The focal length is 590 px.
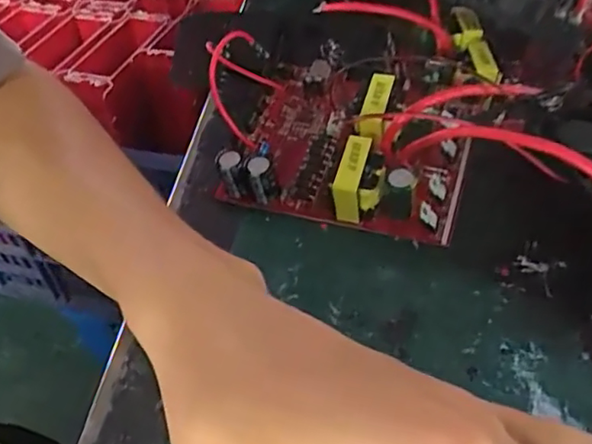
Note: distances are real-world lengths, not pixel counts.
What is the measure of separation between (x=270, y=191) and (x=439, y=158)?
92 mm

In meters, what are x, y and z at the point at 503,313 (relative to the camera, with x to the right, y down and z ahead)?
(0.092, 0.041, 0.262)

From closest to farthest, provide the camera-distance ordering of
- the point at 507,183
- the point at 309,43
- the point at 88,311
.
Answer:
the point at 507,183 < the point at 309,43 < the point at 88,311

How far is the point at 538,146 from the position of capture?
0.815 ft

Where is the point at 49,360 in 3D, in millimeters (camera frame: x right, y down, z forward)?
(-484, 271, 1166)

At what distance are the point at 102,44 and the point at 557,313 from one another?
0.580m

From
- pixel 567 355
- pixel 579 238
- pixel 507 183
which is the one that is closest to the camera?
pixel 567 355

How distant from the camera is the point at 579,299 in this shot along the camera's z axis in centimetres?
26.0

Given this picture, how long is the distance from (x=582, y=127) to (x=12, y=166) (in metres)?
0.259

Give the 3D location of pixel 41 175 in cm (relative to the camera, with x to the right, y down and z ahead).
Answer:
(-10.2, -1.9, 23.8)

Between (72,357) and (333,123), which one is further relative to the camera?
(72,357)

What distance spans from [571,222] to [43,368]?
3.658 ft

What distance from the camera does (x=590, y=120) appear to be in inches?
11.20

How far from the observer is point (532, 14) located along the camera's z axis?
0.346 metres

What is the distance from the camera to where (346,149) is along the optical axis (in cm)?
29.3

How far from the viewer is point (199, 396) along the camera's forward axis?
0.502 ft

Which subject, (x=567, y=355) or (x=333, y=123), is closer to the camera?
(x=567, y=355)

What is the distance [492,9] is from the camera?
0.351 m

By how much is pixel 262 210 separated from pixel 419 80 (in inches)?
5.04

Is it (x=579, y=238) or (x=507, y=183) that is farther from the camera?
(x=507, y=183)

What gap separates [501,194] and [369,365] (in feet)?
0.657

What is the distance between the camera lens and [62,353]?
1.170 meters

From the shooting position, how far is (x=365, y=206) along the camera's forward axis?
29.5 centimetres
